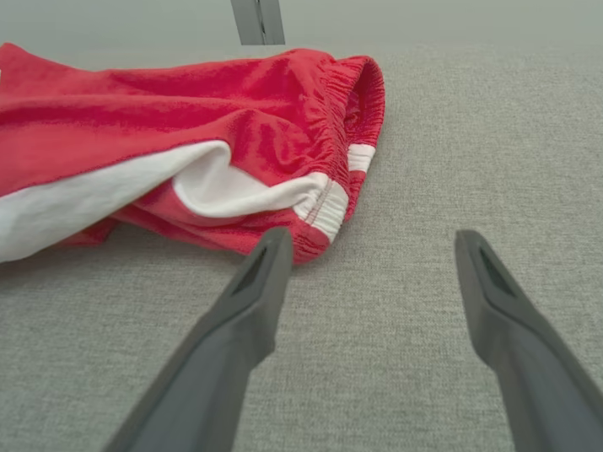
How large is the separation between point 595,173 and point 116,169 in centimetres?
23.2

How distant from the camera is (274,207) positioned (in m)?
0.17

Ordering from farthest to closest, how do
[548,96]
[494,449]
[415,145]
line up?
[548,96], [415,145], [494,449]

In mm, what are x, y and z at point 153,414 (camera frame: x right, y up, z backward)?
(-21, -27, -65)

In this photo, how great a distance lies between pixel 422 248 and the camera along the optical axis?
0.18m

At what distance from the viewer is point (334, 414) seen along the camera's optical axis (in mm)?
144

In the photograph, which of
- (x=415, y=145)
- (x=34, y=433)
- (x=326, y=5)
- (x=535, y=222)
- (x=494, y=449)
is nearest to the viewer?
(x=494, y=449)

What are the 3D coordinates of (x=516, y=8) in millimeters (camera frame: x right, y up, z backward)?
(320, 327, -568)

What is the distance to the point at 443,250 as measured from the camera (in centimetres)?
18.2

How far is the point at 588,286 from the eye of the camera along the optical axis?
16.0 centimetres

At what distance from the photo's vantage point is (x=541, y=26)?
578 mm

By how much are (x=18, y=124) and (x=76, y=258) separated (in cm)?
6.3

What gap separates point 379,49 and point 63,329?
31.5 centimetres

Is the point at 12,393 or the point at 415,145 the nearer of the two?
the point at 12,393

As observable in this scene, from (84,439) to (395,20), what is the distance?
64.5cm

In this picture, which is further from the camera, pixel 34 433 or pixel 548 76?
pixel 548 76

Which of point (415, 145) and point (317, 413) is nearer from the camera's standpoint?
point (317, 413)

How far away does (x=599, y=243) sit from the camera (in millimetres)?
173

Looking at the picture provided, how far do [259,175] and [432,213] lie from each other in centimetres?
8.6

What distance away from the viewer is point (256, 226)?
0.562ft

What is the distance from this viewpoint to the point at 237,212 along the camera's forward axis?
165 mm

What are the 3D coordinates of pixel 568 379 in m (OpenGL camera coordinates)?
(0.042, -0.025, -0.062)

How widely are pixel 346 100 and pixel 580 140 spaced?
144 mm
